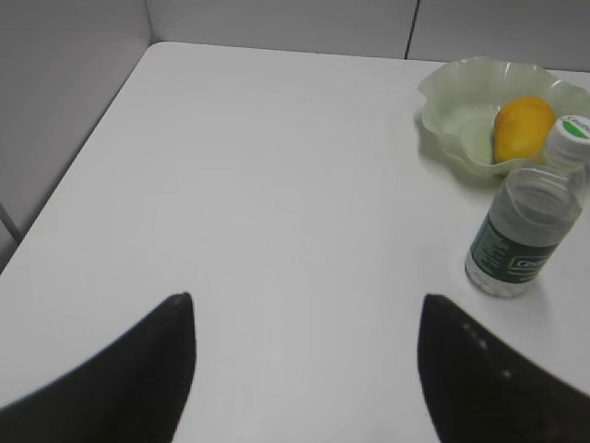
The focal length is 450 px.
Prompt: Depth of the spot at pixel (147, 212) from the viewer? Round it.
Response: approx. 46 centimetres

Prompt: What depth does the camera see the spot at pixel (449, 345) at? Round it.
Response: approx. 10 centimetres

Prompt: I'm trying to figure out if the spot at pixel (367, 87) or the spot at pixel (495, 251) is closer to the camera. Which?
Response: the spot at pixel (495, 251)

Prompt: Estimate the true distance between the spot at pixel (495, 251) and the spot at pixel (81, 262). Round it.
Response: approx. 36 centimetres

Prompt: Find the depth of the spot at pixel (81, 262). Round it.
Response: approx. 42 centimetres

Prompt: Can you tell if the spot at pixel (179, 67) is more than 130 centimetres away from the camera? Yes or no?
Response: no

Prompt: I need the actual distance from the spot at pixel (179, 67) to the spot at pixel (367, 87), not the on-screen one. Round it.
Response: approx. 27 centimetres

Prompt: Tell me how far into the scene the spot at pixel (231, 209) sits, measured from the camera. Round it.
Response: approx. 47 centimetres

